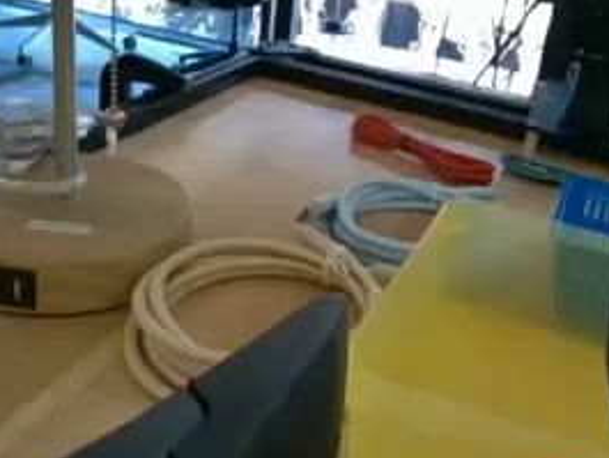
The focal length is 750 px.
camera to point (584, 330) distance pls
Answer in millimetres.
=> 426 millimetres.
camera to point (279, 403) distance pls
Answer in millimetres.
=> 74 millimetres.
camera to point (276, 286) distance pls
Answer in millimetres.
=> 456 millimetres.
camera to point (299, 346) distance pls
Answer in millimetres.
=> 88 millimetres.
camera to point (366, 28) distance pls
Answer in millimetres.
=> 3428 millimetres.
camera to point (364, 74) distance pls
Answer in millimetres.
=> 835 millimetres.
